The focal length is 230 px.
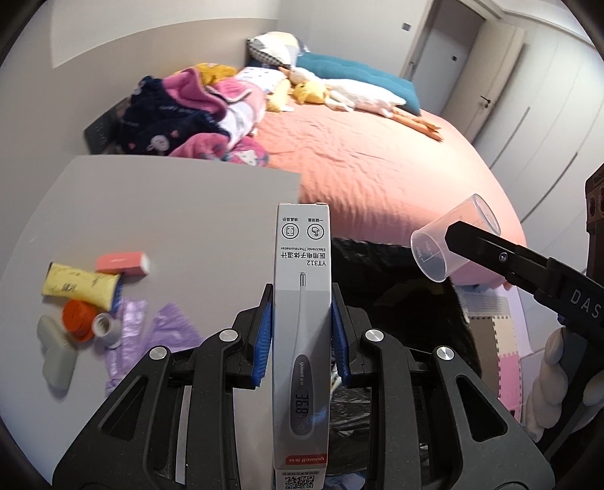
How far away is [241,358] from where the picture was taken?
0.071 metres

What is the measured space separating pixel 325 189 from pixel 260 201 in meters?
0.513

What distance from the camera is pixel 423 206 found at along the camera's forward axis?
2.768 ft

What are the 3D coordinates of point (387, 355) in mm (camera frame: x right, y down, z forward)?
(28, 38, 66)

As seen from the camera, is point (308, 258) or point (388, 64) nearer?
point (308, 258)

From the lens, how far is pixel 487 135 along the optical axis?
1.704m

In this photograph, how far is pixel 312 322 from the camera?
0.098m

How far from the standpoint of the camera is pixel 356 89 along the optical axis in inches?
47.95

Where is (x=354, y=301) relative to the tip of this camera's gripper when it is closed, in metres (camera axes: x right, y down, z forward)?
(0.122, 0.110, 0.398)

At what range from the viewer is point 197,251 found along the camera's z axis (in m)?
0.241

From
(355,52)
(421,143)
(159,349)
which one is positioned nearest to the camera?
(159,349)

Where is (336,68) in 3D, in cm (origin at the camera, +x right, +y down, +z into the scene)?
(24.9, -127.2, 136.3)

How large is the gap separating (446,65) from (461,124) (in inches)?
67.89

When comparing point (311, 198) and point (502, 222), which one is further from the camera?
point (502, 222)

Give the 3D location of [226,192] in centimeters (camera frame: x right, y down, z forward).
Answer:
(-10.4, -6.5, 29.9)

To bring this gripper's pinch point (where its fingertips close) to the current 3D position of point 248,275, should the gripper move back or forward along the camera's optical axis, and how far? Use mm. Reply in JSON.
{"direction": "forward", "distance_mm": 108}

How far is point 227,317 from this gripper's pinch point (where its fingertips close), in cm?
11.3

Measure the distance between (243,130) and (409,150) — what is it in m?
0.876

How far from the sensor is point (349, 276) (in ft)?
1.476

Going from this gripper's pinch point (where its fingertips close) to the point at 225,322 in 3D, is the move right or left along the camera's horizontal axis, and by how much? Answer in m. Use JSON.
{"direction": "left", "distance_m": 0.074}

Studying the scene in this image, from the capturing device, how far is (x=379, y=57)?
1.957 m

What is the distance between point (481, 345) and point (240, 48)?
7.793ft

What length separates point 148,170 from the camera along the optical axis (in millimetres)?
299

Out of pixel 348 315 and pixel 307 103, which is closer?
pixel 348 315

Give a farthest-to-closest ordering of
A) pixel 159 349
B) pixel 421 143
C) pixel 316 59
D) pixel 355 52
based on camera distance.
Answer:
1. pixel 355 52
2. pixel 316 59
3. pixel 421 143
4. pixel 159 349

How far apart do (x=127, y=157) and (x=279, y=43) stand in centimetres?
157.8

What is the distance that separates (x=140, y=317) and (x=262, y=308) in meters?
0.176
